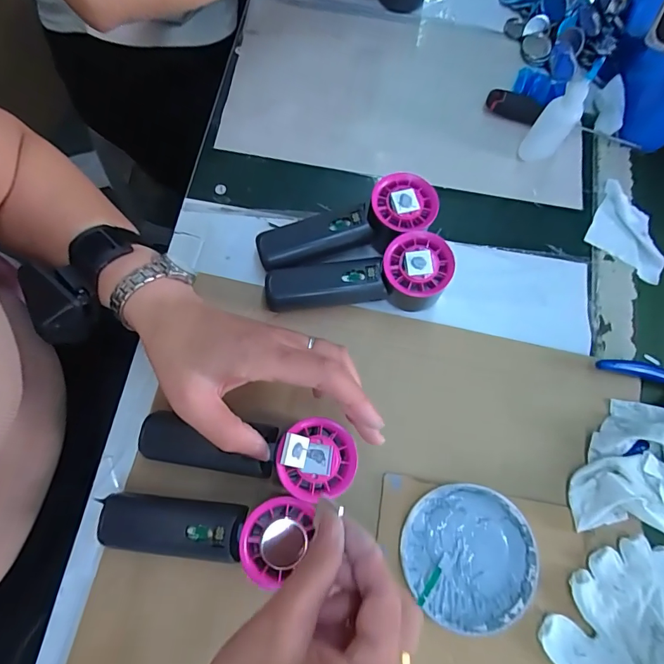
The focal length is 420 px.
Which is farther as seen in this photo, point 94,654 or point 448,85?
point 448,85

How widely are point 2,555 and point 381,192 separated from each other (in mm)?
411

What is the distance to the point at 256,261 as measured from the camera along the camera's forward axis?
38.5cm

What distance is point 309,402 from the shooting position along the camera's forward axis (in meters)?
0.354

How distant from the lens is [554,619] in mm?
313

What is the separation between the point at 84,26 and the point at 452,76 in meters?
0.443

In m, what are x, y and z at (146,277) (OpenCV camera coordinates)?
(-0.129, -0.038, 0.290)

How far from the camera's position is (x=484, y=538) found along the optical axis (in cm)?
32.1

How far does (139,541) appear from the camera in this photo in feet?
0.959

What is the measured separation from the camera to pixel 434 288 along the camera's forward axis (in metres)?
0.337

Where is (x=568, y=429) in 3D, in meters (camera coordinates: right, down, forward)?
(0.203, 0.084, 0.359)

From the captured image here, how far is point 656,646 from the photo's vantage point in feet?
0.989

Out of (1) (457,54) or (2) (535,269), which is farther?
(1) (457,54)

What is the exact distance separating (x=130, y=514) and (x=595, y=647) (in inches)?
14.01

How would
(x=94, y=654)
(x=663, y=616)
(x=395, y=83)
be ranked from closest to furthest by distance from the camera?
(x=94, y=654) < (x=663, y=616) < (x=395, y=83)

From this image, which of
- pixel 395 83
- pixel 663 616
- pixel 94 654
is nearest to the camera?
pixel 94 654

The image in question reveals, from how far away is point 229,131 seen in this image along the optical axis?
425mm

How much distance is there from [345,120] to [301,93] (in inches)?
2.23

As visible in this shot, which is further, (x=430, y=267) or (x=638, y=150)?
(x=638, y=150)

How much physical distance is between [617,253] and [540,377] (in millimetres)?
162

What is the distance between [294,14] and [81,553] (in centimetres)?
57.0

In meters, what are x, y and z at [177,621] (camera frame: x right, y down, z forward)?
(-0.113, 0.213, 0.306)

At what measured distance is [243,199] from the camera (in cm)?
40.5
